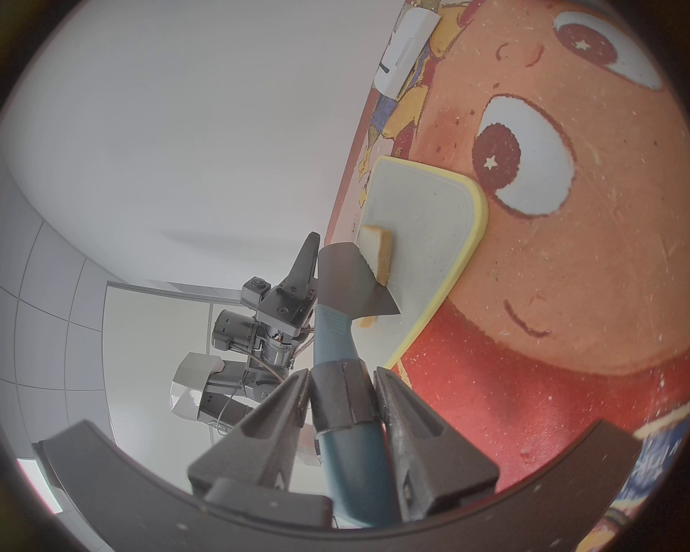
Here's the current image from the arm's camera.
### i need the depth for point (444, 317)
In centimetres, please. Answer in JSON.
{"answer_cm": 10.2}

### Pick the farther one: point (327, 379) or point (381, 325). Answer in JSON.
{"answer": "point (381, 325)"}

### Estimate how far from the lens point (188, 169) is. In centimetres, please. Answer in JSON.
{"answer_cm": 41.5}

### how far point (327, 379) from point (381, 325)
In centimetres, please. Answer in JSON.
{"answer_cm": 11.1}

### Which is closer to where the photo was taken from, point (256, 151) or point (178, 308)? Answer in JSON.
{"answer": "point (256, 151)"}

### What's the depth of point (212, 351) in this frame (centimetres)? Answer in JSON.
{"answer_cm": 55.7}

